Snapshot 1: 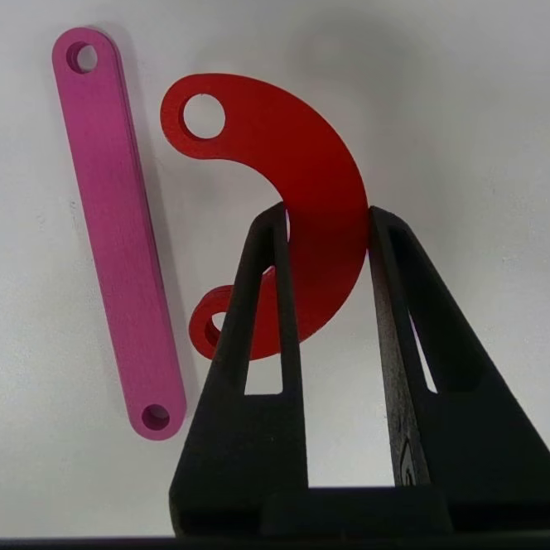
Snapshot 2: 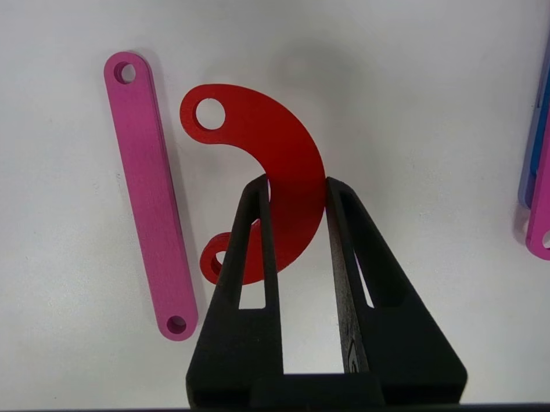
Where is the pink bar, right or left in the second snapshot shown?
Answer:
left
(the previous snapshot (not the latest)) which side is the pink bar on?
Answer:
left
